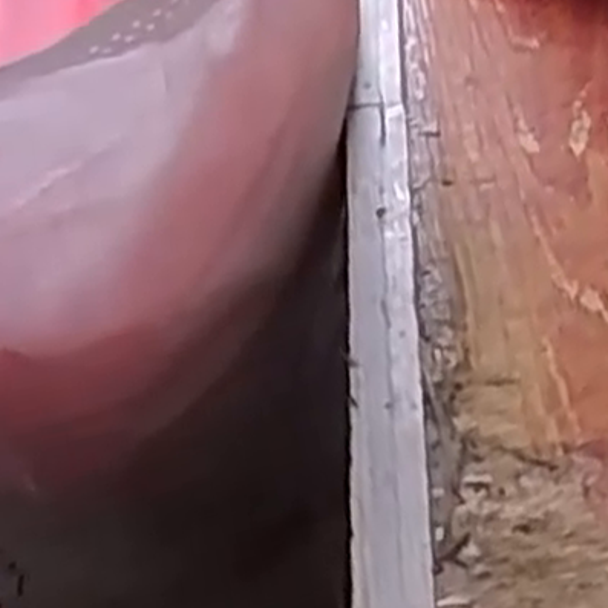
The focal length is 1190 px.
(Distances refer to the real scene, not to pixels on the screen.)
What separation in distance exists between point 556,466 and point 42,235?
0.219 meters

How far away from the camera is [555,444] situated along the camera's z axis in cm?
48.6

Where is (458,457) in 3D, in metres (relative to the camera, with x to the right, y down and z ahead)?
(0.063, 0.062, 0.490)

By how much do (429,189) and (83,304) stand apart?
185 millimetres

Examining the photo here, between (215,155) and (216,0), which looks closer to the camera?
(216,0)

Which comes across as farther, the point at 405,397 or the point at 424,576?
the point at 405,397

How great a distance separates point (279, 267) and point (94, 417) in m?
0.104

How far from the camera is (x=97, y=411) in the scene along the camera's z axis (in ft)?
1.748

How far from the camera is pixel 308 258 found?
59.9 centimetres

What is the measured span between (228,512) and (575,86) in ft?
1.077

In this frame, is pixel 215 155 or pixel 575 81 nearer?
pixel 215 155

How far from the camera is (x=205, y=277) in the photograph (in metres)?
0.491

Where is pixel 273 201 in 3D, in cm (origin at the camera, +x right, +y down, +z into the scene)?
(-1.3, -4.4, 50.6)

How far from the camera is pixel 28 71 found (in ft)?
1.213

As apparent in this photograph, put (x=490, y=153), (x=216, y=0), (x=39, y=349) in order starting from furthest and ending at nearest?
(x=490, y=153)
(x=39, y=349)
(x=216, y=0)

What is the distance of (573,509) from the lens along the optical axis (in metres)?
0.471

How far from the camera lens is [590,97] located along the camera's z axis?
602 millimetres

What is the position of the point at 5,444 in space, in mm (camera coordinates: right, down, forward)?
(-129, 60, 542)

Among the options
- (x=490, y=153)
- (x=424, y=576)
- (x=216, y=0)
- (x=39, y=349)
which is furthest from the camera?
(x=490, y=153)

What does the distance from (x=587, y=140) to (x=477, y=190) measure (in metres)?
0.065

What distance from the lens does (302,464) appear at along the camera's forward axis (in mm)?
734

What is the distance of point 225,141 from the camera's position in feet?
1.484

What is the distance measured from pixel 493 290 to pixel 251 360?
0.515 feet
